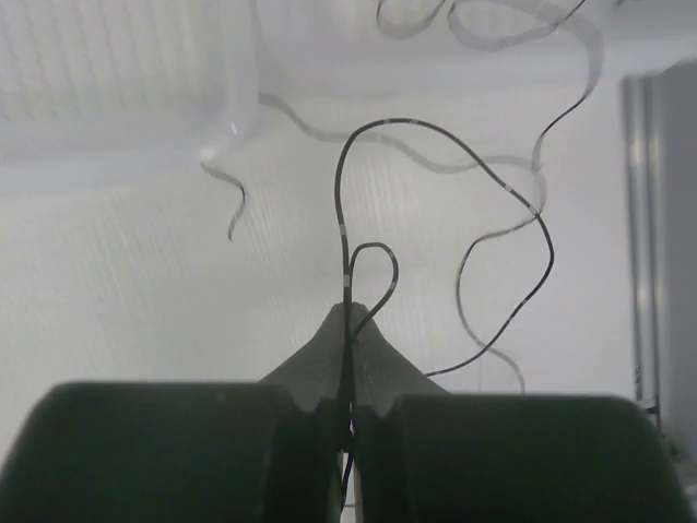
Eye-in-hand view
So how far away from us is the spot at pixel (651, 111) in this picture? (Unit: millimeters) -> Looking through the camera, the spot at pixel (651, 111) is about 341 millimeters away.
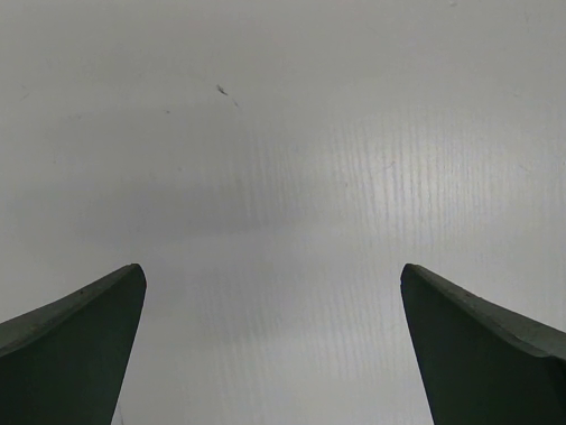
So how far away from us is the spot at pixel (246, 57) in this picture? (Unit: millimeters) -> Looking through the camera, the spot at pixel (246, 57) is about 247 millimeters away.
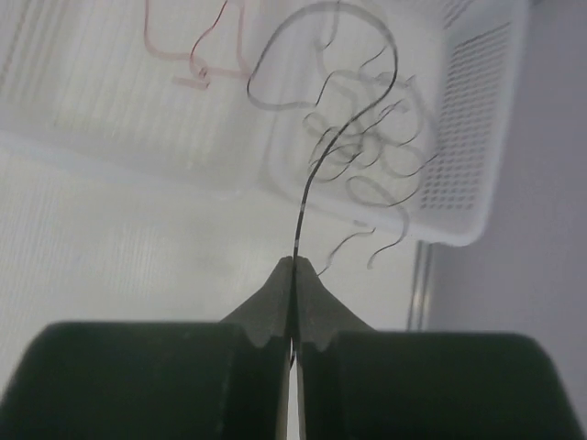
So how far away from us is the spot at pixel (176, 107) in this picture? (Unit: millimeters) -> Looking through the camera, the spot at pixel (176, 107) is about 420 millimeters away.
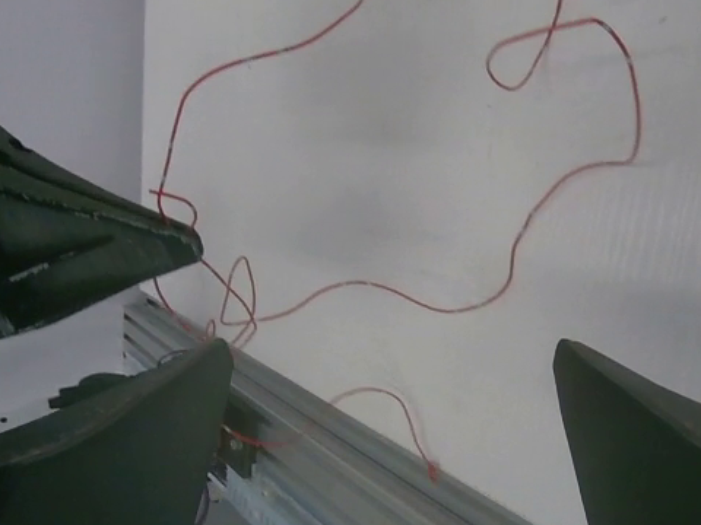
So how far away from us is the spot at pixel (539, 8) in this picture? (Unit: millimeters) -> Looking through the camera, the spot at pixel (539, 8) is about 292 millimeters away.
